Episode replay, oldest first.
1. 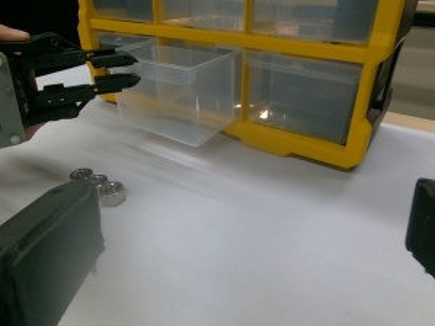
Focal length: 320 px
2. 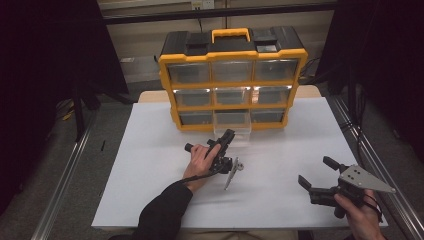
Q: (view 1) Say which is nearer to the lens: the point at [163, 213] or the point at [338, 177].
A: the point at [163, 213]
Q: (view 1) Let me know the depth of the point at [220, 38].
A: about 33.0 centimetres
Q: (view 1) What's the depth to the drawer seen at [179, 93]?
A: about 29.1 centimetres
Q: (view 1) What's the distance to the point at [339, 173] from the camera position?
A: about 30.9 centimetres
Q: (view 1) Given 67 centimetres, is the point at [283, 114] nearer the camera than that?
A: yes
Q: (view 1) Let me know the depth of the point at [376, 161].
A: about 32.7 centimetres
